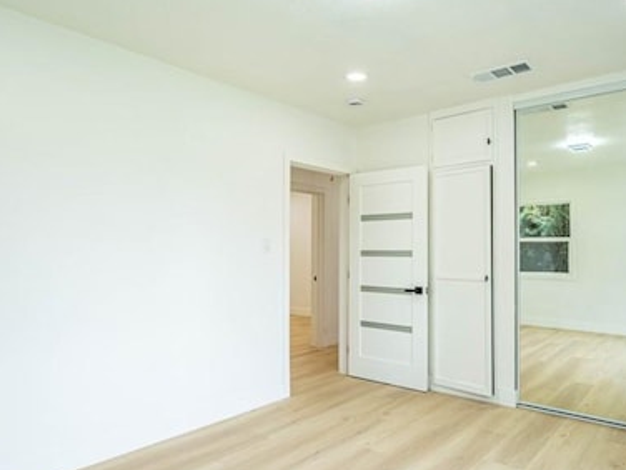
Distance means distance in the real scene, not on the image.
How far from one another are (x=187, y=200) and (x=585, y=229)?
3.46 meters

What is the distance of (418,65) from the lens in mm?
3295

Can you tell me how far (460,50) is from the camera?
3019 millimetres

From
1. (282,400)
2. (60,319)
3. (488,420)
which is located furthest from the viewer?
(282,400)

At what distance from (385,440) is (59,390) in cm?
215

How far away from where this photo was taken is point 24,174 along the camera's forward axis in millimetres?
2794

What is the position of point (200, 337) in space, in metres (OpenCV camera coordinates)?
(-0.85, 0.81, 3.57)

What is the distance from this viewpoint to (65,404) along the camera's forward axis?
9.44ft

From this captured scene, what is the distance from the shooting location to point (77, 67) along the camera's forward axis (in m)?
3.03

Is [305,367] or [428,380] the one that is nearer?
[428,380]

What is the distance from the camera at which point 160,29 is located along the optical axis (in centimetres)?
294

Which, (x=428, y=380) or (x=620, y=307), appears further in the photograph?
(x=428, y=380)

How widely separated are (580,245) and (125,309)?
3.81m

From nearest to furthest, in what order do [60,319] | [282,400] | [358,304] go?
[60,319]
[282,400]
[358,304]

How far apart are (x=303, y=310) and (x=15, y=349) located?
675 cm

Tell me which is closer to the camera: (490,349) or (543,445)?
(543,445)

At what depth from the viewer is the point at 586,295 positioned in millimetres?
3869

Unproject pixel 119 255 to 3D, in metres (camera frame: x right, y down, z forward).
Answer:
(-1.29, 0.15, 3.16)

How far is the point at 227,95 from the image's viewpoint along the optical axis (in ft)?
12.6

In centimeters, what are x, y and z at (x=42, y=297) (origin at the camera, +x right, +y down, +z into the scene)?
(-159, 38, 282)

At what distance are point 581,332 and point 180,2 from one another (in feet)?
13.7

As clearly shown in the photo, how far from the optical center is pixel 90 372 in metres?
2.99

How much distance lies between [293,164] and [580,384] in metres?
3.40
